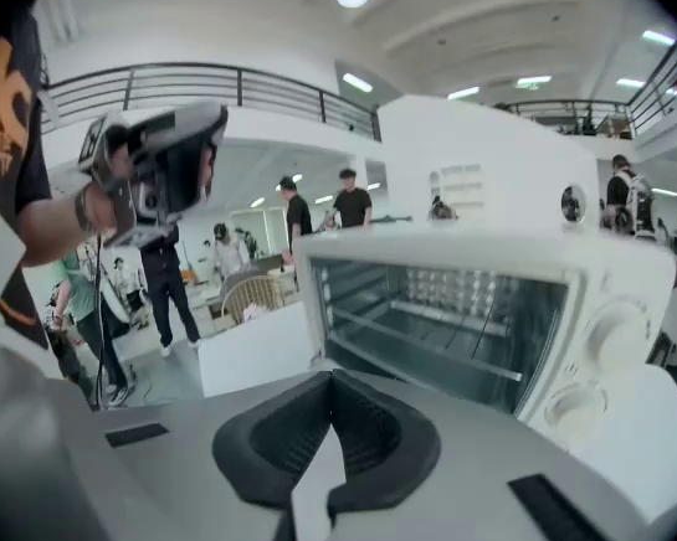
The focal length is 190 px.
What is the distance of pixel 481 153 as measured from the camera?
2345mm

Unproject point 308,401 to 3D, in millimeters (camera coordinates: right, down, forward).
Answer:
(-15, 68, 84)

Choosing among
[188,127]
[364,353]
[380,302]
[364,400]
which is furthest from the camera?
[380,302]

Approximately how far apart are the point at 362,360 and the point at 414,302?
213 mm

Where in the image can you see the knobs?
(616, 330)

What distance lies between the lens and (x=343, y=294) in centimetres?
37.6

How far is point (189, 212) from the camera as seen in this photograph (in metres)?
0.176

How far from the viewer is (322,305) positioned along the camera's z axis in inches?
13.55

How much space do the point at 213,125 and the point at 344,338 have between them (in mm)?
377

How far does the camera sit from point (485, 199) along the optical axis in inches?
100.14

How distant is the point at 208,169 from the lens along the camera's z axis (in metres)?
0.166

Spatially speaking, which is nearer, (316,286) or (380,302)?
(316,286)

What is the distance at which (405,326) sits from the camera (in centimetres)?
38.6

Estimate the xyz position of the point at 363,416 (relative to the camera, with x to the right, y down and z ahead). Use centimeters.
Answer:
(1.2, 6.9, 7.4)

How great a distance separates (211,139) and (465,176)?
365.3 centimetres

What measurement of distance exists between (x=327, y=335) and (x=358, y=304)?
97 millimetres

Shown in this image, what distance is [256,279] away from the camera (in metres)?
1.377

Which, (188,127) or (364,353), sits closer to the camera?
(188,127)
